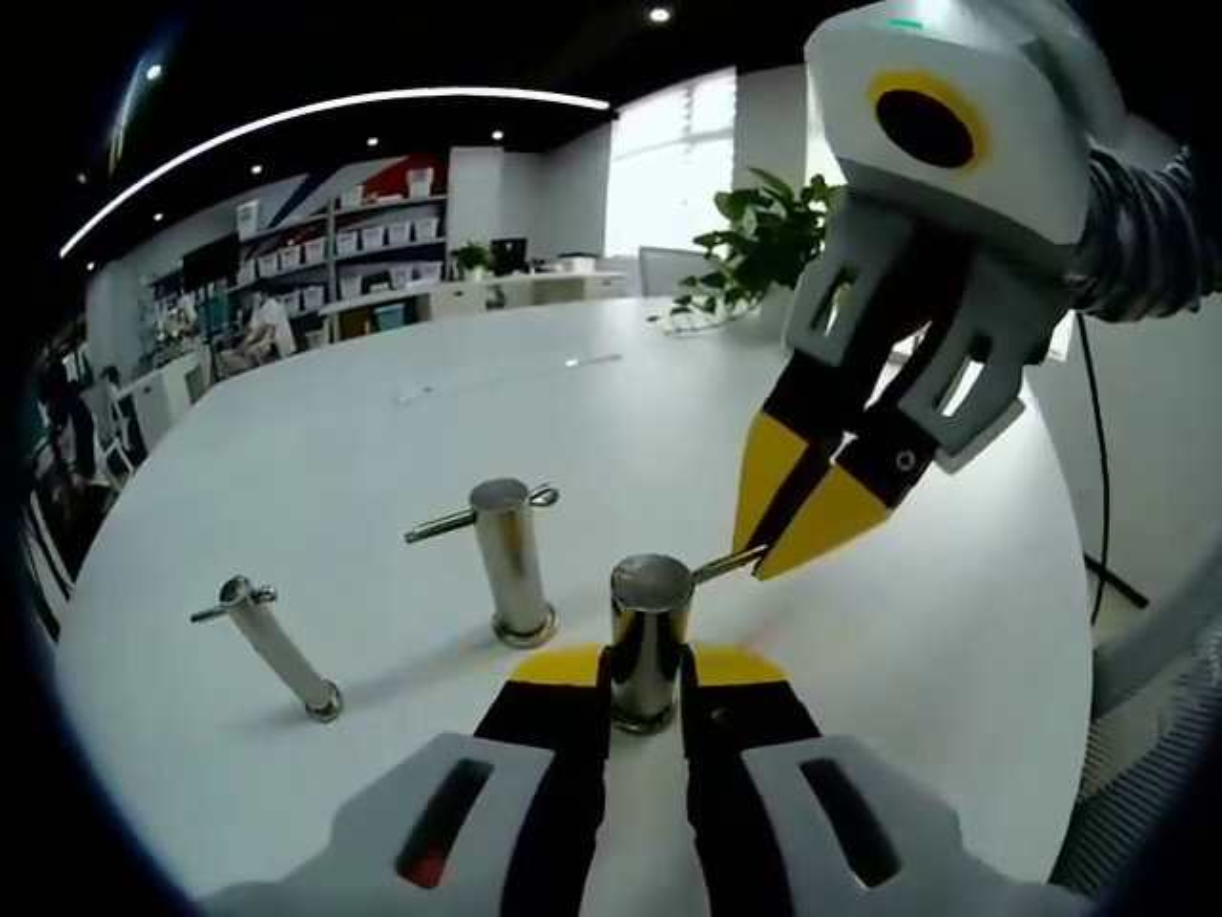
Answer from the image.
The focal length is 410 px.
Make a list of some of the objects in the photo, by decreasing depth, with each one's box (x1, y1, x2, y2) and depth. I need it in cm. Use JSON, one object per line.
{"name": "white storage bin", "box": [414, 218, 439, 241], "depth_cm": 377.3}
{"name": "white storage bin", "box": [386, 222, 411, 246], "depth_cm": 359.5}
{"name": "white storage bin", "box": [407, 168, 435, 199], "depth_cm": 343.6}
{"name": "black computer monitor", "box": [491, 237, 527, 275], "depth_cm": 320.8}
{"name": "green potted plant", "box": [453, 241, 495, 279], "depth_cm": 277.2}
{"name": "green potted plant", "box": [668, 168, 836, 334], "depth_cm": 64.5}

